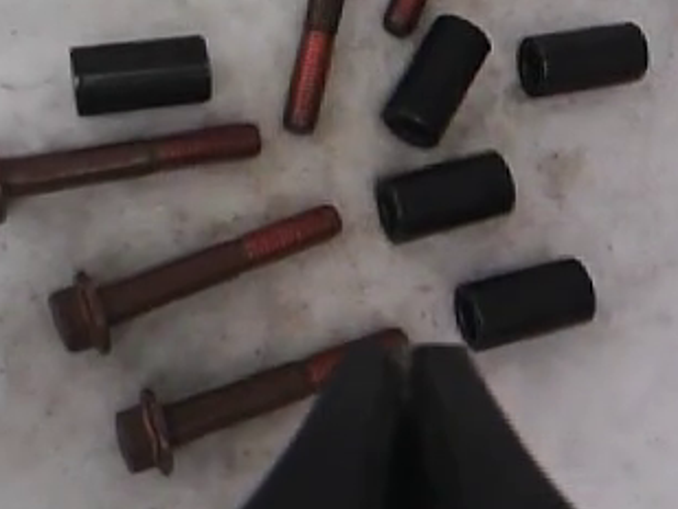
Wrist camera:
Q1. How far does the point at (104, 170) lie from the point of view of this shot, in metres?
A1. 0.263 m

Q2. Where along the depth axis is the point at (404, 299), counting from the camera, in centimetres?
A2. 28.4 cm

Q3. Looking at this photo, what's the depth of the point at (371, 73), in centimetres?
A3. 29.1 cm

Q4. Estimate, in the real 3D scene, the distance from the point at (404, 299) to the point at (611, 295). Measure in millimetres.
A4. 58 mm

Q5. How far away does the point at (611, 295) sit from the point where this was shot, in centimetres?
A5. 29.7 cm

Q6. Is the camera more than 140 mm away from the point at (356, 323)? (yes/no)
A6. yes

